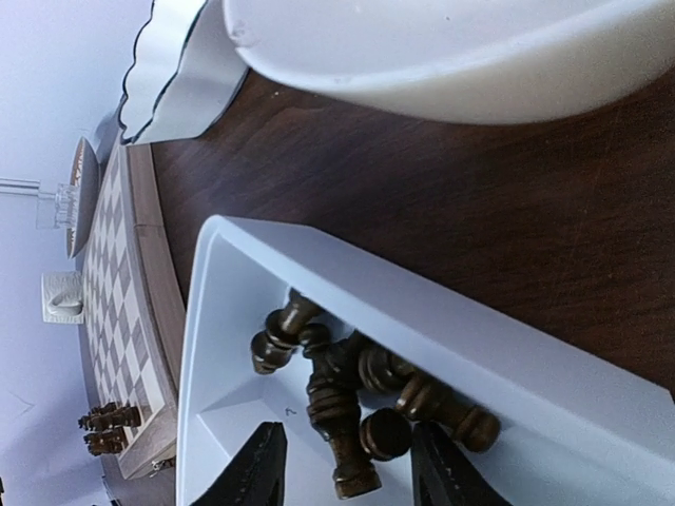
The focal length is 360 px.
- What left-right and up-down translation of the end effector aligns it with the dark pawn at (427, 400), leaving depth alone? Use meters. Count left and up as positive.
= [-0.020, 0.017]
